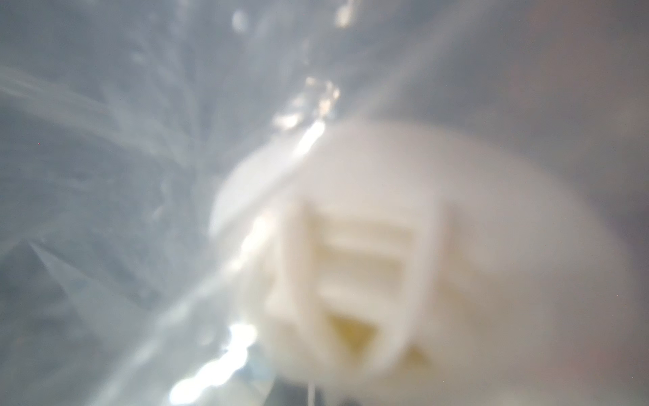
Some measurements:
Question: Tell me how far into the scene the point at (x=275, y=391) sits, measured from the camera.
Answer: The camera is 63 mm from the point at (x=275, y=391).

